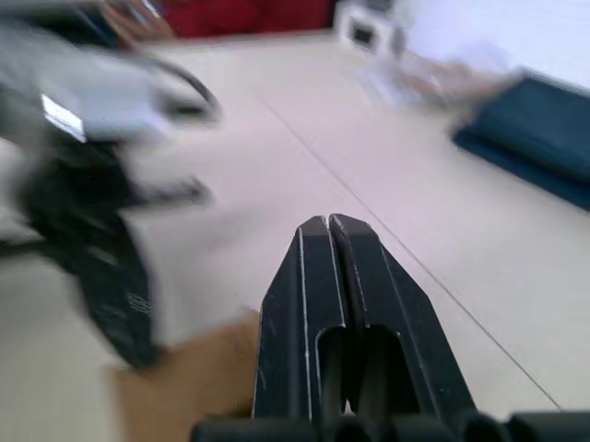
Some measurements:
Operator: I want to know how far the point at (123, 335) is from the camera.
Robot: 5.8 inches
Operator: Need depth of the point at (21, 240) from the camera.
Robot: 6.4 inches
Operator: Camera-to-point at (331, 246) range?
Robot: 3.0 inches
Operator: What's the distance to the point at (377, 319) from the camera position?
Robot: 2.4 inches
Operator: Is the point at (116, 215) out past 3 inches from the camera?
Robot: Yep
